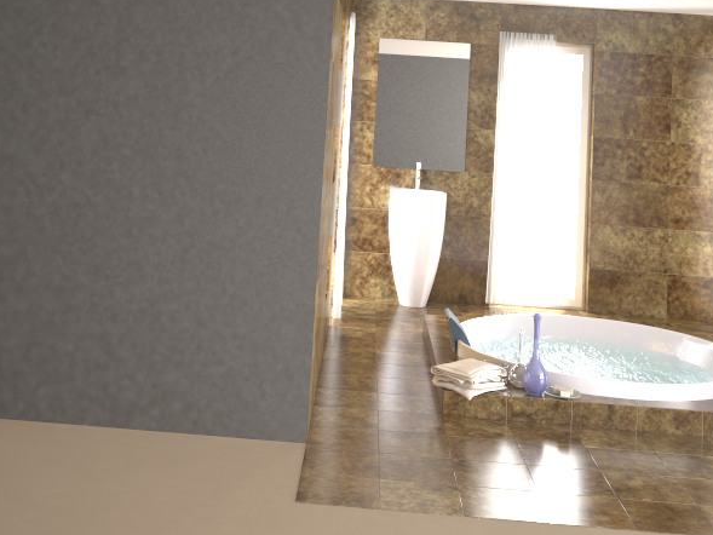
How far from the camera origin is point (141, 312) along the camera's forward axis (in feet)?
17.0

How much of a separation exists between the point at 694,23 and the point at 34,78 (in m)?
5.82

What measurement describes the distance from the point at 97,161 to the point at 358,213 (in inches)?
160

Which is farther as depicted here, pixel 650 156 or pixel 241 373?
pixel 650 156

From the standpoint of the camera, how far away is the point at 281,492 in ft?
15.2

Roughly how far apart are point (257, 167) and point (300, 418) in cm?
117

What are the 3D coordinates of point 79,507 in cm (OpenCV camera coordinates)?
(-105, 87, 432)

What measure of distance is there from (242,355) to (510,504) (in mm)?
1367

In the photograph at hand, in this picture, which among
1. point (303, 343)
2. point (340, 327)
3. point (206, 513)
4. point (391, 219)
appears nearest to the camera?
point (206, 513)

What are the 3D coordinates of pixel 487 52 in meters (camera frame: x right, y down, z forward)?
(1.11, -1.76, 8.72)

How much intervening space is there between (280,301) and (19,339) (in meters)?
1.25

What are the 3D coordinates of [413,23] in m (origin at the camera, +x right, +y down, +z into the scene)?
(0.49, -2.01, 8.69)

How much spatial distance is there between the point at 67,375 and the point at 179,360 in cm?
54

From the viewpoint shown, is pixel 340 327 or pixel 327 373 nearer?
pixel 327 373

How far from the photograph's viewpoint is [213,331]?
17.0 feet

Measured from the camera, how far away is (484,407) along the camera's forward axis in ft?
19.2

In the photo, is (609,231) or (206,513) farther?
(609,231)

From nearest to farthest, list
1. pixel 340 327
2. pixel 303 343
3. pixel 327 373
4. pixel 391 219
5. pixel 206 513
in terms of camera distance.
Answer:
pixel 206 513 → pixel 303 343 → pixel 327 373 → pixel 340 327 → pixel 391 219

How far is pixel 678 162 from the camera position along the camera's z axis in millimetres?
8833

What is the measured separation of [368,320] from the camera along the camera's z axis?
811 centimetres

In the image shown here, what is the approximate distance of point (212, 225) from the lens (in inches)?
201

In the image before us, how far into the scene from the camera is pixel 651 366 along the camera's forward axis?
22.8 feet

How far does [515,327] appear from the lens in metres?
7.53
